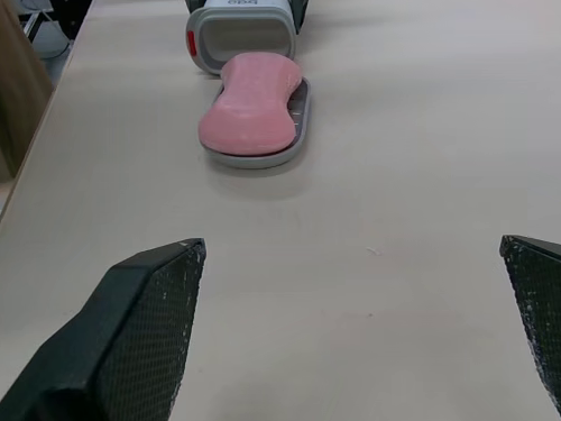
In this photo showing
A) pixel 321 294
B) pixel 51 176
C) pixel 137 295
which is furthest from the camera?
pixel 51 176

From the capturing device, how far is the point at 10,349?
16.5cm

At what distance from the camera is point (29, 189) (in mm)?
232

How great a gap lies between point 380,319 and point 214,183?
11.4 centimetres

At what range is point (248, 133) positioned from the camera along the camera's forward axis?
0.221 metres

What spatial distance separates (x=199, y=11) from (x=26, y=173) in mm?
142

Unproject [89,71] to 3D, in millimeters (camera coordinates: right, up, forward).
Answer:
(-140, 102, 331)

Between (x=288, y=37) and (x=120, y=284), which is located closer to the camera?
(x=120, y=284)

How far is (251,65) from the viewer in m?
0.258

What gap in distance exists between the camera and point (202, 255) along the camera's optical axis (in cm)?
10.4

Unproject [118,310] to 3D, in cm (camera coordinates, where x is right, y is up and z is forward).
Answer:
(-2.4, -1.5, 6.6)

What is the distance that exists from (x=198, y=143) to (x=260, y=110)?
0.047 meters

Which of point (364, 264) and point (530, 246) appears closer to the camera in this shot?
point (530, 246)

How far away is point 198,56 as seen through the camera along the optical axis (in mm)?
297

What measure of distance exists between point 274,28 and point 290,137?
0.103m

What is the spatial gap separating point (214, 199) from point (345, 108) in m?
0.105

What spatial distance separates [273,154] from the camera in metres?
0.227

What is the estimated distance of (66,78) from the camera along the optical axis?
32.7 cm

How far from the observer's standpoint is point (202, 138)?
0.230 meters

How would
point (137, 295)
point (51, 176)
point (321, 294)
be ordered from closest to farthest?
point (137, 295), point (321, 294), point (51, 176)

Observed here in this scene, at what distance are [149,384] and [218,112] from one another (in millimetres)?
175

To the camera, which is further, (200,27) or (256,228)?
(200,27)

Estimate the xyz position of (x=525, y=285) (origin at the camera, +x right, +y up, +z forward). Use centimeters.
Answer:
(5.3, -1.6, 9.0)
